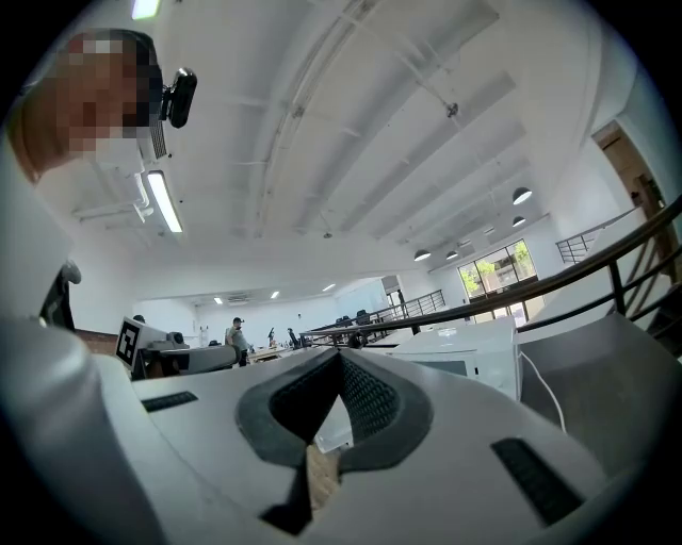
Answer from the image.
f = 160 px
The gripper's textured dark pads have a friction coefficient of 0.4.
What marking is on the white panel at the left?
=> It has a bold black-and-white square marker pattern.
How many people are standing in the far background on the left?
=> There is one person standing there.
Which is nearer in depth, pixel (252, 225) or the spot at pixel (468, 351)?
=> spot at pixel (468, 351)
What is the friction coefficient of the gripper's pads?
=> It is 0.4.
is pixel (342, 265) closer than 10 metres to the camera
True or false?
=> True
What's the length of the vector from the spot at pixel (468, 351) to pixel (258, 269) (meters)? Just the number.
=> 4.1
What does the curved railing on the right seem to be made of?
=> It seems to be made of dark metal.
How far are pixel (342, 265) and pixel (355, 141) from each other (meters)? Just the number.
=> 3.2
